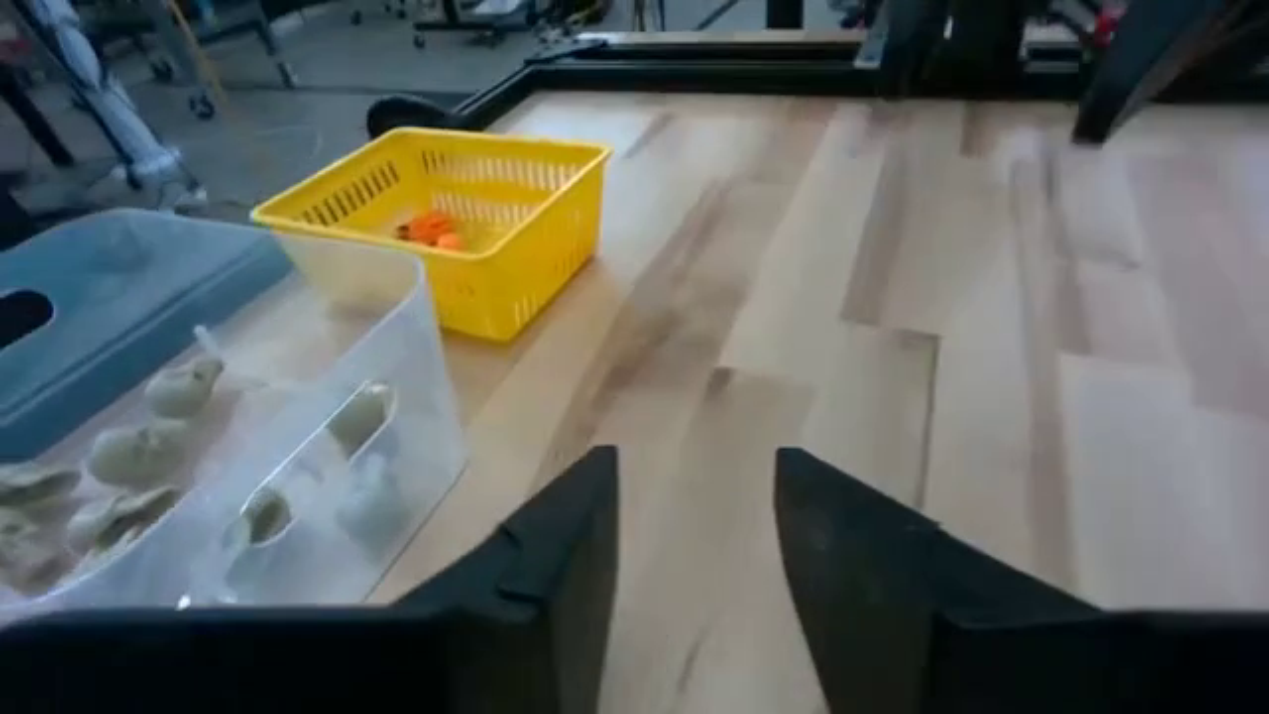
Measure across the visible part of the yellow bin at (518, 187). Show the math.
Actual size ≈ 17.0 cm
Edge pixels: (255, 210), (594, 248)
Size in pixels = sqrt((594 - 255)^2 + (248 - 210)^2) = 341 px
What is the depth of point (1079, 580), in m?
0.19
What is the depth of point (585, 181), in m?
0.31
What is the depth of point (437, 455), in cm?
23.1
